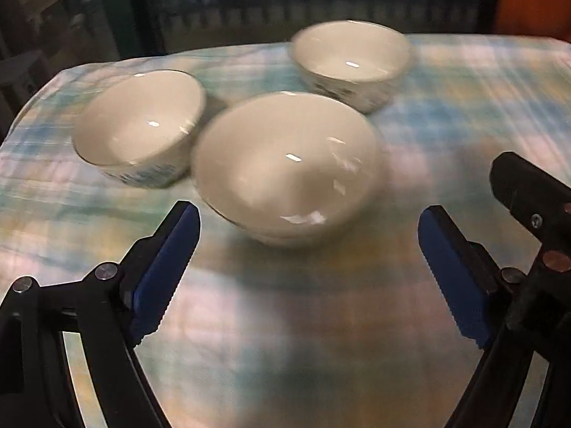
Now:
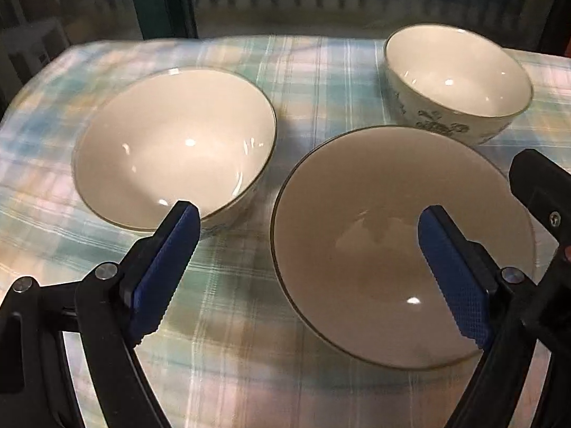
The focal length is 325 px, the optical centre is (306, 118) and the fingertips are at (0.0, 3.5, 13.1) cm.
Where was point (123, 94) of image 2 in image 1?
[104, 94]
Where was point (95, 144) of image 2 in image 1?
[86, 137]
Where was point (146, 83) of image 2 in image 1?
[120, 85]
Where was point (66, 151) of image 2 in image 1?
[64, 146]
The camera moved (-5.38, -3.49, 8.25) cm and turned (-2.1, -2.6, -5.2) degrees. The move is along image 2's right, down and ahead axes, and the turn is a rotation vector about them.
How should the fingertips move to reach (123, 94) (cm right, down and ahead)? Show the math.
Same point in image 1: (104, 94)
Lens distortion: too large to triangulate
Depth by eye ≈ 20.2 cm
Right of the camera ≈ -12.8 cm
Down from the camera ≈ -1.7 cm
Offset = (right, down, depth) − fingertips = (-12.8, -1.7, 20.2) − (0.0, 3.5, 13.1) = (-12.8, -5.2, 7.1) cm
Between the fingers? no
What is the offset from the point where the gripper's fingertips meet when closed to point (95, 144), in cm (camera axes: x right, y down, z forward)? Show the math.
Same point in image 1: (86, 137)
Lens distortion: too large to triangulate
Depth by eye ≈ 17.6 cm
Right of the camera ≈ -13.5 cm
Down from the camera ≈ 1.7 cm
Offset = (right, down, depth) − fingertips = (-13.5, 1.7, 17.6) − (0.0, 3.5, 13.1) = (-13.5, -1.8, 4.5) cm
Between the fingers? no
